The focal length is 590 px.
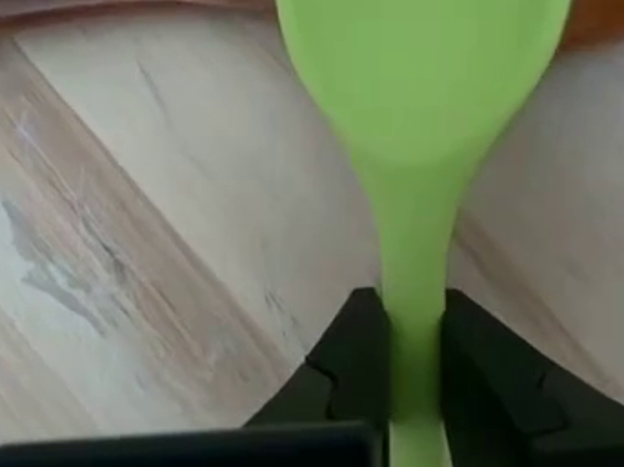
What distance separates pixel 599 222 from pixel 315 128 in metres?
0.056

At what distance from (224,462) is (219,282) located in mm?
93

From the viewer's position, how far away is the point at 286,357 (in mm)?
126

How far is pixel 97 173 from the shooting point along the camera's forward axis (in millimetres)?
133

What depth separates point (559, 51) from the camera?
0.100 m

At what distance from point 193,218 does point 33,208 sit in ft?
0.133

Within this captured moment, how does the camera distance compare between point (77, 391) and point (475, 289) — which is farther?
point (77, 391)

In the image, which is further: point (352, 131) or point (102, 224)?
point (102, 224)

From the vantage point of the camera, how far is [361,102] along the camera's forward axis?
8.9 centimetres

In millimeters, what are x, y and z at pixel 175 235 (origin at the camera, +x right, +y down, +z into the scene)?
(-29, 0, 129)

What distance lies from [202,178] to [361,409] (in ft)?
0.243

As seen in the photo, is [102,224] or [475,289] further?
[102,224]

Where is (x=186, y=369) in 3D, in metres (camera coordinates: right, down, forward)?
(-0.027, 0.030, 0.134)

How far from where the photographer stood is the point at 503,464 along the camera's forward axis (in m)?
0.064

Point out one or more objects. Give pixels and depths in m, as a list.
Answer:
- green spoon [422, 39]: 0.086 m

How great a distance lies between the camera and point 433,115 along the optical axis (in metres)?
0.087

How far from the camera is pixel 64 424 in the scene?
147mm

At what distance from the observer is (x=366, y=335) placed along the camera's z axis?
0.276 feet
